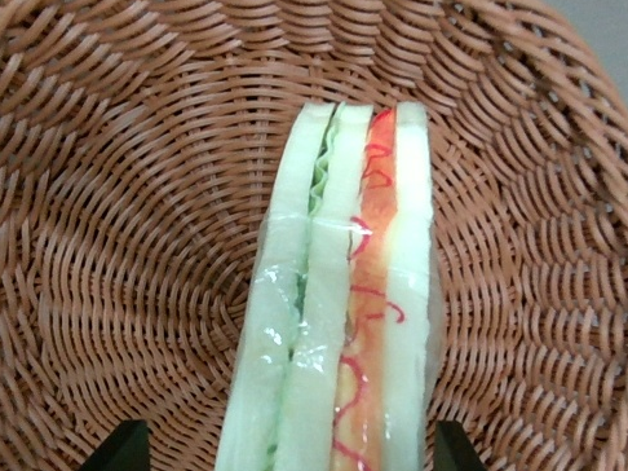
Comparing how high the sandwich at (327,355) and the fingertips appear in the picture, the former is higher.
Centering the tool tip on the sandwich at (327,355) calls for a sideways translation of 1.1 centimetres right.
